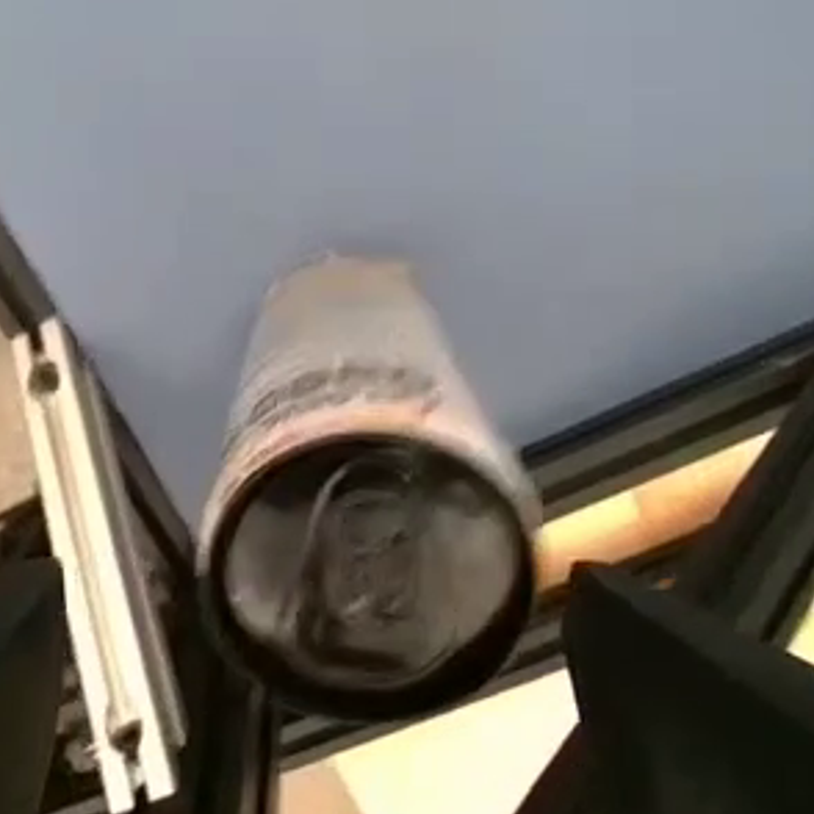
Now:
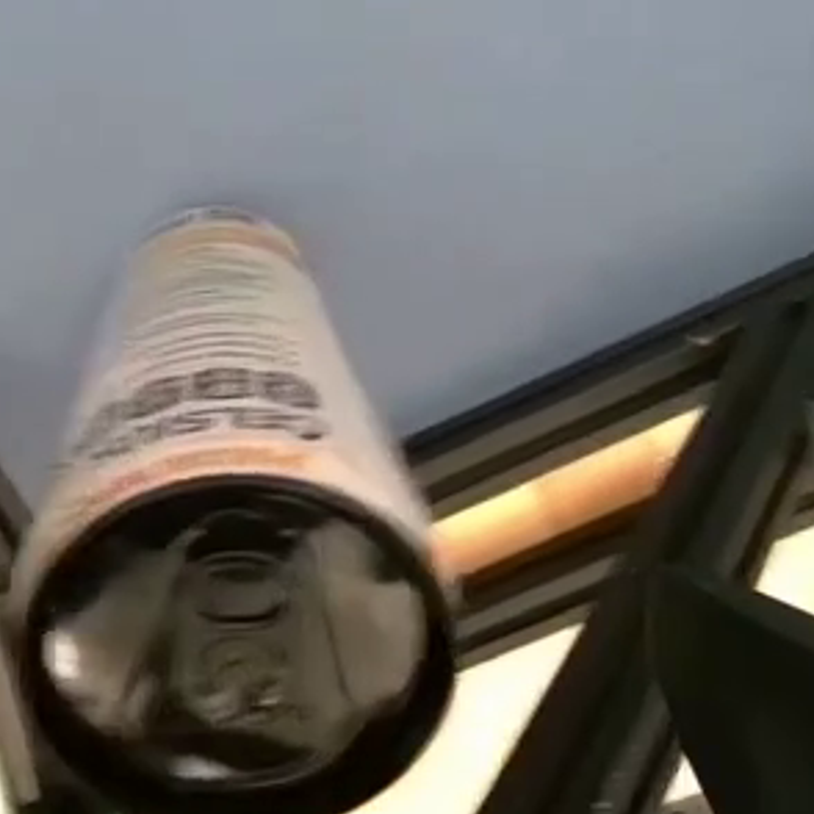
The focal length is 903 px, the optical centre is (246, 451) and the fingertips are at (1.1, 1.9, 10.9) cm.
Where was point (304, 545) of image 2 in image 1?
[420, 486]
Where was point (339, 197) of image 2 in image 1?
[451, 239]
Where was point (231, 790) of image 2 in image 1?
[360, 688]
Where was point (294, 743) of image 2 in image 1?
[409, 648]
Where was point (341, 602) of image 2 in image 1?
[449, 531]
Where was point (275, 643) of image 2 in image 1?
[399, 562]
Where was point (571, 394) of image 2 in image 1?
[661, 413]
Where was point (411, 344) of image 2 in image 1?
[516, 368]
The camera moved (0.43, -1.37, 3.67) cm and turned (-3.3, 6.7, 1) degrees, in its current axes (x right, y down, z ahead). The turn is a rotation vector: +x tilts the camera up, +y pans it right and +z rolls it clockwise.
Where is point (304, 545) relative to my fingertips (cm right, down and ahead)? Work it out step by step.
In image 1: (420, 486)
Lens distortion: small
Without the rotation = (420, 486) rotated by (3.3, -6.7, -1) degrees = (312, 432)
Parallax in y = 432 − 545 = -113 px
Pixels from centre = 432 − 451 = -19 px
Depth = (focal length × move down − pixels from centre × move ahead) ÷ parallax = (903 × (-1.37) − (-19) × 3.67) ÷ (-113) = (-1237.11 − (-69.73)) ÷ (-113) = -1167.38 ÷ (-113) = 10.3 cm
Right of the camera = (x − centre x) × depth ÷ focal length = (304 − 246) × 10.3 ÷ 903 = 0.7 cm
Down from the camera = (y − centre y) × depth ÷ focal length = (545 − 451) × 10.3 ÷ 903 = 1.1 cm
Offset = (right, down, depth) − fingertips = (0.7, 1.1, 10.3) − (1.1, 1.9, 10.9) = (-0.4, -0.8, -0.6) cm
Between the fingers? yes
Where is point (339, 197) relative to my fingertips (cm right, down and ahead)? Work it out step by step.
In image 1: (451, 239)
Lens distortion: small
Without the rotation = (451, 239) rotated by (3.3, -6.7, -1) degrees = (340, 185)
Parallax in y = 185 − 197 = -12 px
Pixels from centre = 185 − 451 = -266 px
Depth = (focal length × move down − pixels from centre × move ahead) ÷ parallax = (903 × (-1.37) − (-266) × 3.67) ÷ (-12) = (-1237.11 − (-976.22)) ÷ (-12) = -260.89 ÷ (-12) = 21.7 cm
Right of the camera = (x − centre x) × depth ÷ focal length = (339 − 246) × 21.7 ÷ 903 = 2.2 cm
Down from the camera = (y − centre y) × depth ÷ focal length = (197 − 451) × 21.7 ÷ 903 = -6.1 cm
Offset = (right, down, depth) − fingertips = (2.2, -6.1, 21.7) − (1.1, 1.9, 10.9) = (1.1, -8.0, 10.8) cm
Between the fingers? no
